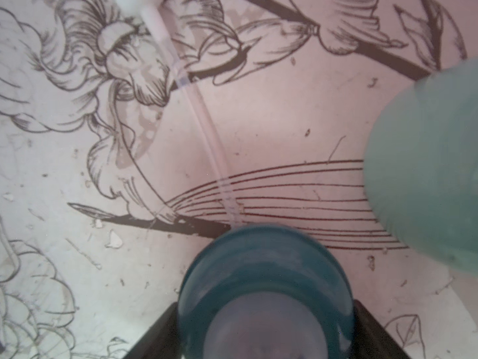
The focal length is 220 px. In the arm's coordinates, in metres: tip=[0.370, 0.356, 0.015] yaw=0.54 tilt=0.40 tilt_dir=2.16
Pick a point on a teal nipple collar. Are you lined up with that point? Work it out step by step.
Teal nipple collar: at (262, 268)
Going straight down, the gripper lands at: (266, 310)
Offset right in the picture ≈ -0.001 m
Offset up in the picture ≈ 0.028 m
Picture right, in the arm's axes = (cos(yaw), sin(yaw)) = (cos(0.54), sin(0.54)) = (0.858, 0.514)
Picture up, in the arm's axes = (-sin(yaw), cos(yaw)) = (-0.514, 0.858)
Move = offset right × picture right + offset up × picture up = -0.001 × (0.858, 0.514) + 0.028 × (-0.514, 0.858) = (-0.015, 0.024) m
New position = tip + move = (0.370, 0.356) + (-0.015, 0.024) = (0.355, 0.380) m
Length of the move = √((-0.015)² + 0.024²) = 0.028 m
Lined up (within 0.02 m)? 0.028 ≥ 0.02, so no
